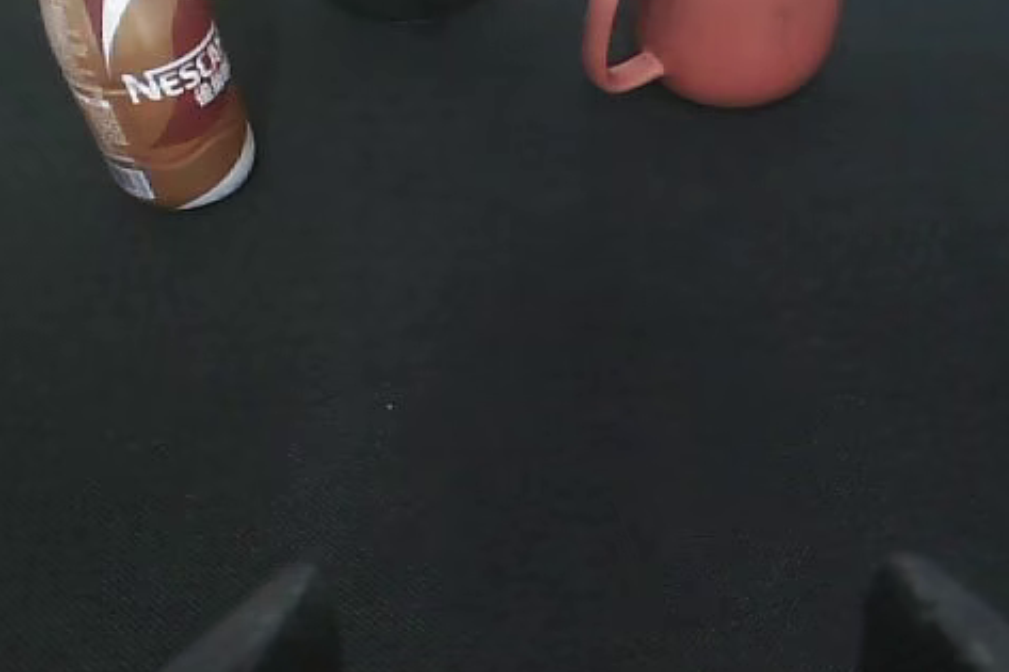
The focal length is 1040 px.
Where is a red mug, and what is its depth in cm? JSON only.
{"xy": [730, 20], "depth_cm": 37.1}
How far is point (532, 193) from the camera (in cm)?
36.9
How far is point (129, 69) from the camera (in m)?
0.314
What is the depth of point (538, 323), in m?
0.331
